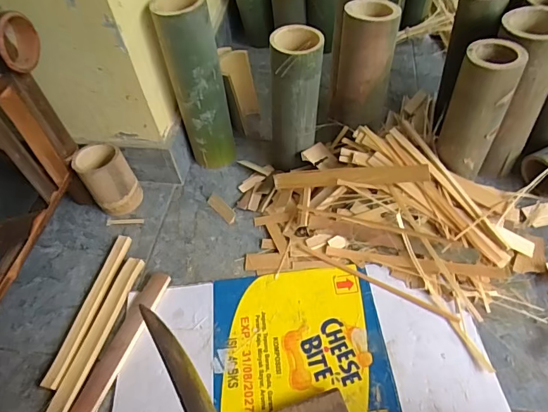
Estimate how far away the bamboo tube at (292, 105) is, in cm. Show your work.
Edge pixels: (295, 24), (295, 167)
True size: about 25.4 cm
Size in the image = 167 - 24 = 143 px
Focal length: about 430 px
Distance from the camera = focal length * true size / size in the image = 430 * 25.4 / 143 = 76.4 cm
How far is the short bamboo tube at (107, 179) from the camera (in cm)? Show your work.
Edge pixels: (87, 145), (132, 212)
True size: about 15.4 cm
Size in the image = sqrt((132 - 87)^2 + (212 - 145)^2) = 81 px
Distance from the camera = focal length * true size / size in the image = 430 * 15.4 / 81 = 81.8 cm
